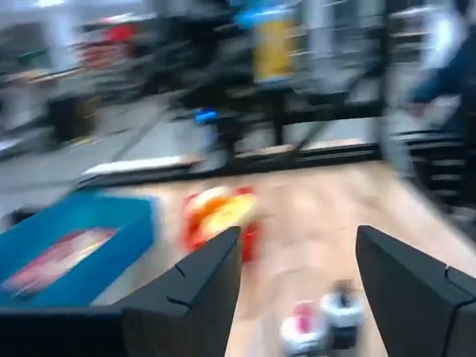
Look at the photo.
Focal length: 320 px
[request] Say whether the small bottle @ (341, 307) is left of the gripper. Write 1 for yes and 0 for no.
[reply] 0
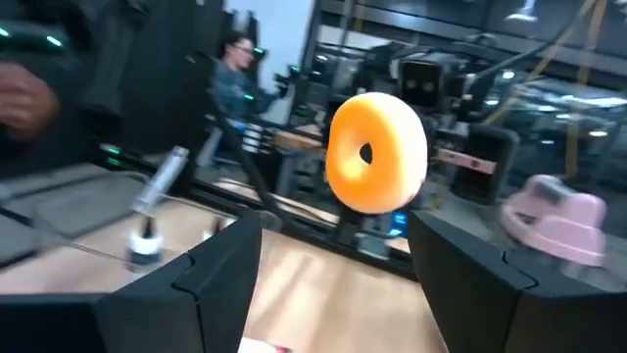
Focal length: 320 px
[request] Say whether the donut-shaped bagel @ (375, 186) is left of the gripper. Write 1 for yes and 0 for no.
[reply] 0
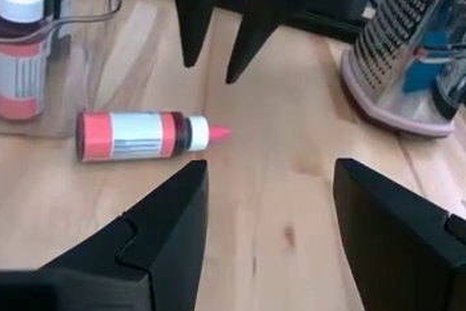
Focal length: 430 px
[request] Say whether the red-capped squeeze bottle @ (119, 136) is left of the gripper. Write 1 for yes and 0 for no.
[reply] 1
